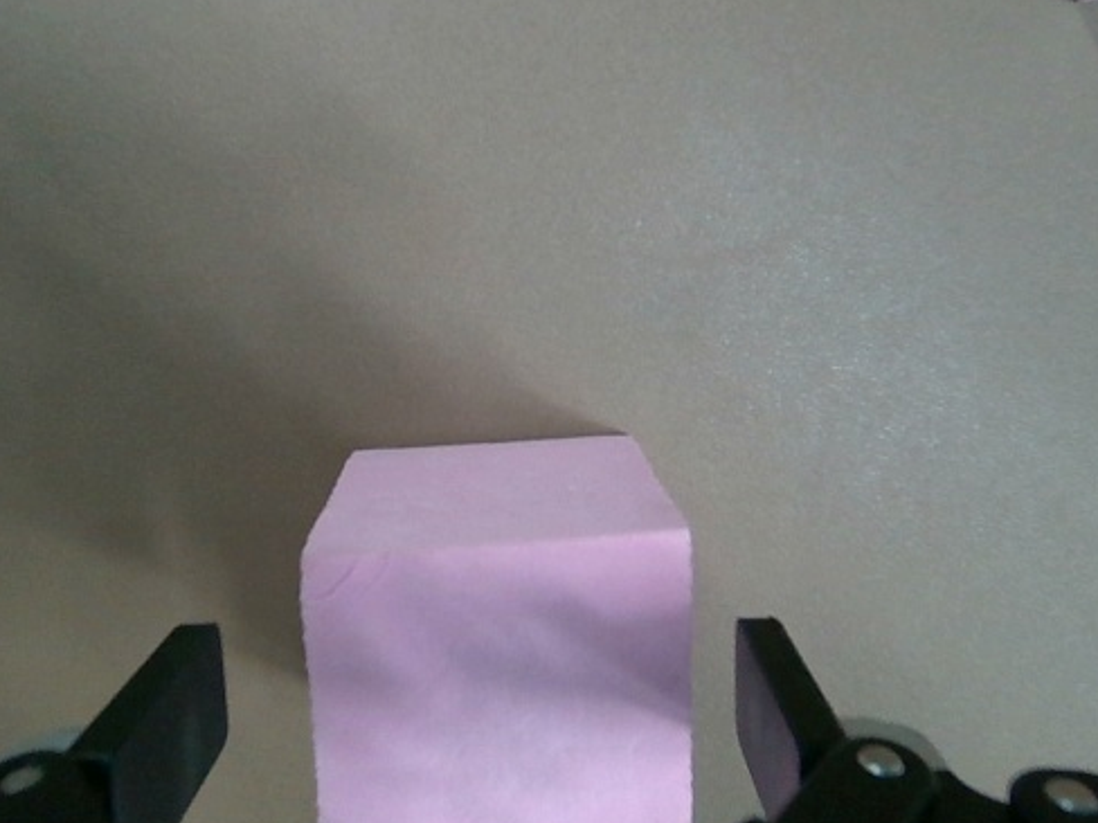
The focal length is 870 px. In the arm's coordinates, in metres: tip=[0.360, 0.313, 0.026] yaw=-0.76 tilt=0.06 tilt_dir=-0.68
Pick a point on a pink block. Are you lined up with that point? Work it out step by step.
Pink block: pixel (498, 671)
Where the gripper would land: (480, 632)
Gap right in the picture ≈ 0.003 m
Gap up in the picture ≈ 0.007 m (measured in the arm's xy plane; from this camera angle, the point appears below the landing spot)
Picture right, in the arm's axes = (cos(yaw), sin(yaw)) = (cos(-0.76), sin(-0.76)) = (0.725, -0.689)
Picture up, in the arm's axes = (-sin(yaw), cos(yaw)) = (0.689, 0.725)
Move = gap right × picture right + gap up × picture up = 0.003 × (0.725, -0.689) + 0.007 × (0.689, 0.725) = (0.007, 0.003) m
Target = tip + move = (0.360, 0.313) + (0.007, 0.003) = (0.367, 0.316) m
Length of the move = √(0.007² + 0.003²) = 0.008 m
Lined up (within 0.02 m)? 0.008 < 0.02, so yes
